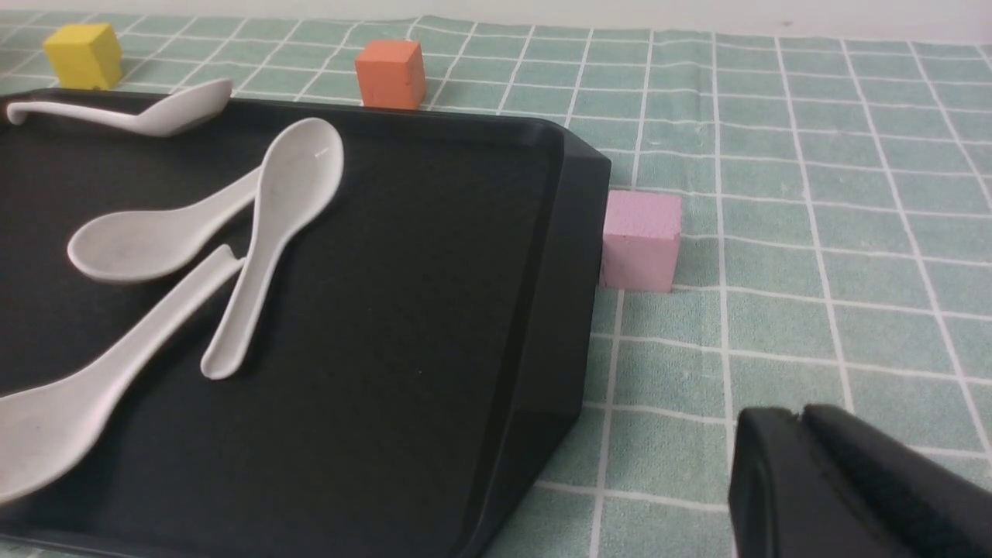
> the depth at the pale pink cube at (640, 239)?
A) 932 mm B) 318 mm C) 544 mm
B
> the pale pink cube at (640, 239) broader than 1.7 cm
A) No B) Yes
B
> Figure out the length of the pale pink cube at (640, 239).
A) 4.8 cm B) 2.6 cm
A
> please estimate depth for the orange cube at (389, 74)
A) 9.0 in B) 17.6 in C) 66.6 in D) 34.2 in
B
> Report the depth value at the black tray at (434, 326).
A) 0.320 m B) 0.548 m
A
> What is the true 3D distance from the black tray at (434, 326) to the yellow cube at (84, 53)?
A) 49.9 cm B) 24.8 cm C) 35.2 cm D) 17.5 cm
C
